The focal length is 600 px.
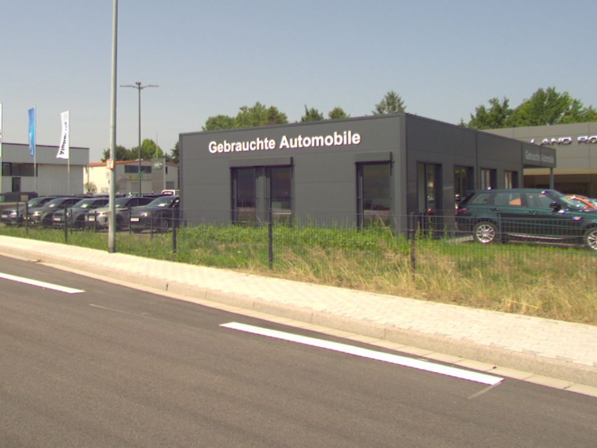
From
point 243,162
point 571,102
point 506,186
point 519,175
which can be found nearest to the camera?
point 243,162

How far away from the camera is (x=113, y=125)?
13207 millimetres

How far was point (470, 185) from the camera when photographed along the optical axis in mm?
25185

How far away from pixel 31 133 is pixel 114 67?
33.1 metres

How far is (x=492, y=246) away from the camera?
19006 mm

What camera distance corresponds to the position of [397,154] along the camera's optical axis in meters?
19.5

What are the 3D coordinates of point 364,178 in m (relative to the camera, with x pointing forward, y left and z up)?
(20.38, -2.09, 1.49)

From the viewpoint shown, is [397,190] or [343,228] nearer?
[343,228]

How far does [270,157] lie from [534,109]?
6888cm

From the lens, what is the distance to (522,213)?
756 inches

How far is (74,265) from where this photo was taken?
1230cm

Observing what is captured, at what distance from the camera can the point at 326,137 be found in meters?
20.8

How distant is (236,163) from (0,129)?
82.8 ft

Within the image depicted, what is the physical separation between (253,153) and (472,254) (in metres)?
8.57

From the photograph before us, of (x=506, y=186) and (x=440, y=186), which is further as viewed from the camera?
(x=506, y=186)

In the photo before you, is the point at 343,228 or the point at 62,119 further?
the point at 62,119

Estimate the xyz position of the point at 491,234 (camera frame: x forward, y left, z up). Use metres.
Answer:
(19.75, -5.76, -0.24)

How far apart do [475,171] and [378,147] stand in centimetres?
714

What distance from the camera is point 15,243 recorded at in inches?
693

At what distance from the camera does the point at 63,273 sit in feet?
39.5

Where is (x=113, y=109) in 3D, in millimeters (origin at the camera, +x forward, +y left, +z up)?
(13210, 4235, 2540)

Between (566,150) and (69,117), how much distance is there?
121ft

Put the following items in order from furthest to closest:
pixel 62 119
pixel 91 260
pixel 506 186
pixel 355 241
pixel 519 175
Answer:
pixel 62 119 > pixel 519 175 > pixel 506 186 > pixel 355 241 > pixel 91 260
